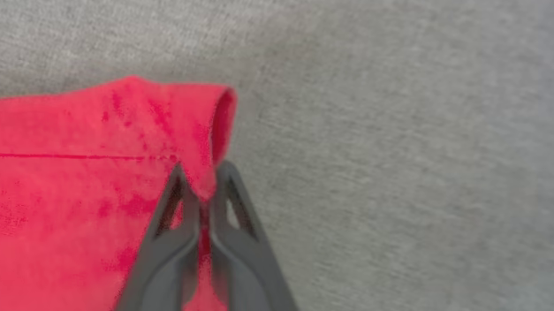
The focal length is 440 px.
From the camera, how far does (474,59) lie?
0.161 metres

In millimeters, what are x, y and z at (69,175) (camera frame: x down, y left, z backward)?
(6, 67, -130)

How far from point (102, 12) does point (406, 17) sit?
0.349 feet

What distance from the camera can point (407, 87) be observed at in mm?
158

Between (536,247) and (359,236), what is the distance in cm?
6.3

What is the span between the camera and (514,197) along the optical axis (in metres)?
0.166

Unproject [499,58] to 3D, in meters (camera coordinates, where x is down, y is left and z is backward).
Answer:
(-0.034, -0.075, -0.162)

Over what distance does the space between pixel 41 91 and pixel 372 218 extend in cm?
12.7

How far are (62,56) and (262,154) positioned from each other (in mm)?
80

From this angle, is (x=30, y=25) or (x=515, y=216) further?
(x=515, y=216)

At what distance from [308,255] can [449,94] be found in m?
0.074

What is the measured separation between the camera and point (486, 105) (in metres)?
0.163

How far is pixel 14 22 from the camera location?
0.140m

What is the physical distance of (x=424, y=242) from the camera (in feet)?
0.537

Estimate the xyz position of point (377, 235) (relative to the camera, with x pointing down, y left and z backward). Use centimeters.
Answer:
(2.8, -3.5, -16.1)

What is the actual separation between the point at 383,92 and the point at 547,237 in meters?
0.078

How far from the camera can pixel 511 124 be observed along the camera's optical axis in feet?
0.539

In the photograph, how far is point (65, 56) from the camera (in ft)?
0.469

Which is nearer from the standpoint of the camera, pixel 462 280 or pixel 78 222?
pixel 78 222

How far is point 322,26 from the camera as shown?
153 mm
